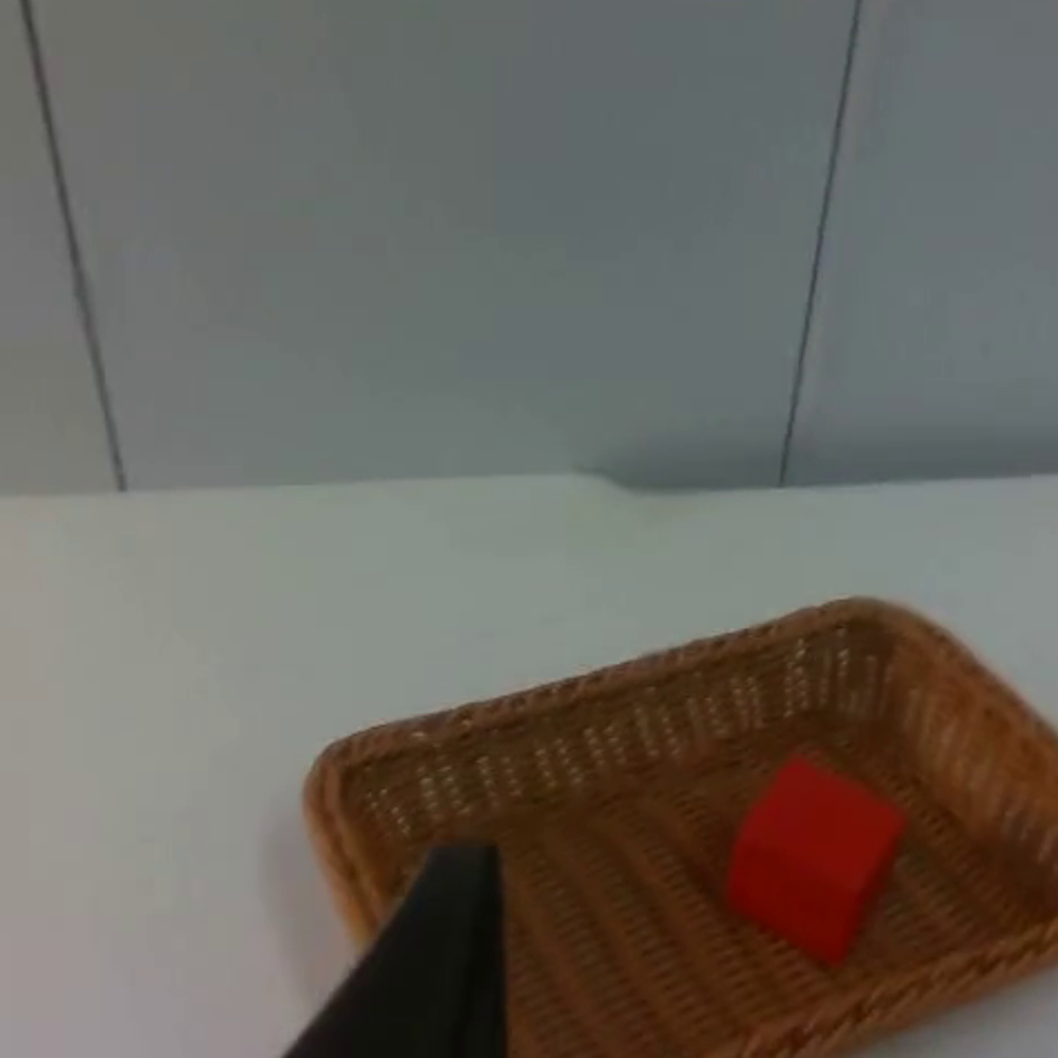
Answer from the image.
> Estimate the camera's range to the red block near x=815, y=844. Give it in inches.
about 20.7 inches
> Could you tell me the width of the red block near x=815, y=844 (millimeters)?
about 57 millimeters
